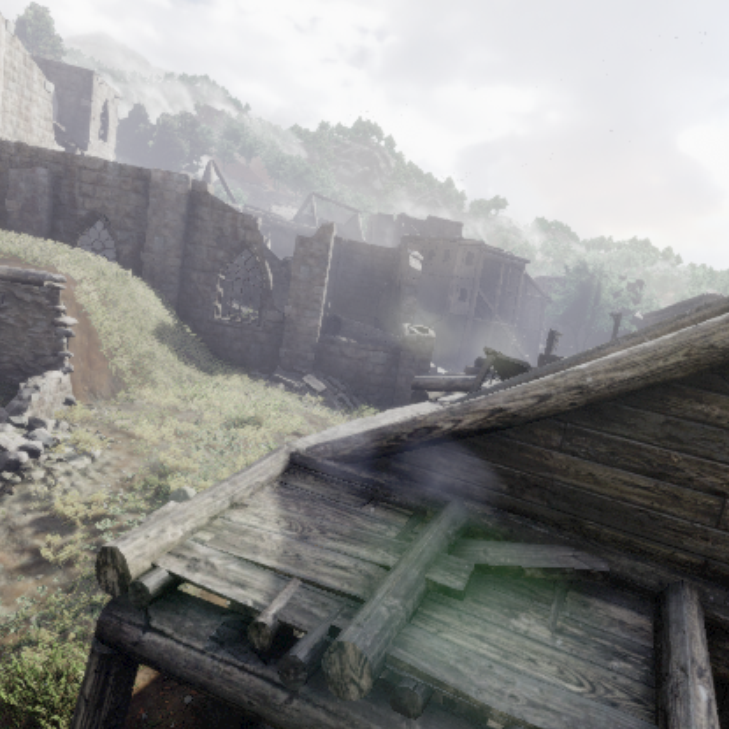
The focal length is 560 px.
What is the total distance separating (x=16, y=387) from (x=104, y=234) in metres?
24.5

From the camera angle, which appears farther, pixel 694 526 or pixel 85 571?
pixel 85 571

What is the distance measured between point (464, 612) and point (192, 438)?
1139cm

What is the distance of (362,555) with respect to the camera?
16.4 ft

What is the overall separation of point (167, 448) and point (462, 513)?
991 cm

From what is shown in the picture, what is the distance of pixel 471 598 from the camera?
4.64 metres

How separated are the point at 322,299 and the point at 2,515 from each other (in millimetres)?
14150

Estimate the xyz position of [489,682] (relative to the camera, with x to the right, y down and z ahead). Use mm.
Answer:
(878, 2230, 3743)

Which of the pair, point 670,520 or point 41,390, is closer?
point 670,520

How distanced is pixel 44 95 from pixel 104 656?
3374 centimetres

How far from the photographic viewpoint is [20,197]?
21.9 m

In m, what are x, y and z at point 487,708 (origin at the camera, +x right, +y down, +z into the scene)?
(0.83, 2.30, 3.56)

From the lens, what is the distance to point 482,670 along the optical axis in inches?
152

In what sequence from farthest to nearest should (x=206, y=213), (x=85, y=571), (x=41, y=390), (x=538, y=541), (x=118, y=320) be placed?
(x=206, y=213) → (x=118, y=320) → (x=41, y=390) → (x=85, y=571) → (x=538, y=541)

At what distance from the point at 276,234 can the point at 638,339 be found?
45235 mm

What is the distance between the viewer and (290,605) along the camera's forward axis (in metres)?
4.48

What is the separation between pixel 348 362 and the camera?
23324 mm

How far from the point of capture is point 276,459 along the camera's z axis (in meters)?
6.55

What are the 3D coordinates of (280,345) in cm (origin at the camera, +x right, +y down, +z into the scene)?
(-324, -69, 2320)

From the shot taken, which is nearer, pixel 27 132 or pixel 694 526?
pixel 694 526

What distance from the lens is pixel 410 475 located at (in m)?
6.13

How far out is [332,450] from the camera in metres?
6.50

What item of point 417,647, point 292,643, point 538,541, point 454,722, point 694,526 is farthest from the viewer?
point 538,541
